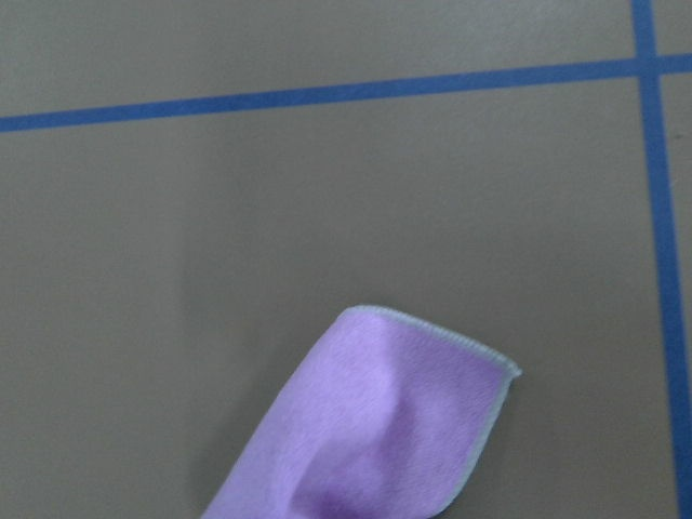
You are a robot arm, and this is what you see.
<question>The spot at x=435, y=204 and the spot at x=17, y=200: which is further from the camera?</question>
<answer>spot at x=17, y=200</answer>
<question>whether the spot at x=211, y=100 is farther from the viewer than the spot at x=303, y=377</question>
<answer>yes</answer>
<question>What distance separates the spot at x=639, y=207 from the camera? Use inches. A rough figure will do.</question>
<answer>10</answer>
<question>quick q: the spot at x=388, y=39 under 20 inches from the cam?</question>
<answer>yes</answer>
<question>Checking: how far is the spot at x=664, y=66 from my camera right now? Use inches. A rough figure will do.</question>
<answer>10</answer>
